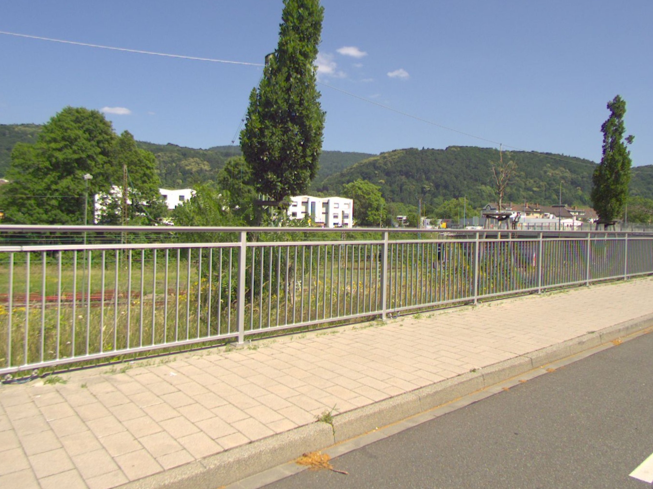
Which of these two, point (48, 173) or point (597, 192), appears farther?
point (48, 173)

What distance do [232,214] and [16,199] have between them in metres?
83.5

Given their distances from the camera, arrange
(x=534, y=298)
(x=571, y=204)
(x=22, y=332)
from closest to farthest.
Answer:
(x=534, y=298)
(x=22, y=332)
(x=571, y=204)

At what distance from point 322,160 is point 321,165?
0.14 metres

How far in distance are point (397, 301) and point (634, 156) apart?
13611mm

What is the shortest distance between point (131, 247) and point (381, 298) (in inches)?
186

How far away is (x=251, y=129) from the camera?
7.87m

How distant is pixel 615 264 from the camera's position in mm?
13073

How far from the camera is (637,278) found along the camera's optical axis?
13708 mm

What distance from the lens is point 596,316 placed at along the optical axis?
783 centimetres

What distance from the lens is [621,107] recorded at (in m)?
17.3

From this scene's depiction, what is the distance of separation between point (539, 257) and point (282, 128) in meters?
6.06

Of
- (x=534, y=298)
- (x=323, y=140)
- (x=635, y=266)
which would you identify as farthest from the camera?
(x=635, y=266)

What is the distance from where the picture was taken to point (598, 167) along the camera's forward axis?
681 inches

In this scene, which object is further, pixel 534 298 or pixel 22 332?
pixel 22 332

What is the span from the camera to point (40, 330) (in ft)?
106

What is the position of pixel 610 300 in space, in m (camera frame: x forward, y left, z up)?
(9.42, -5.31, -1.02)

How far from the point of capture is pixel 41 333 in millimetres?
31313

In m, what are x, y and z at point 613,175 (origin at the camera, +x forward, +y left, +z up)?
(17.26, -9.92, 2.33)

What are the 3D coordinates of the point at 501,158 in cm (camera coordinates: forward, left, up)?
(1272, -452, 215)

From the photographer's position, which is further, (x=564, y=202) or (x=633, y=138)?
(x=564, y=202)

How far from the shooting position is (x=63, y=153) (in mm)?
72046

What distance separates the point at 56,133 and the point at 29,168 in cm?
737
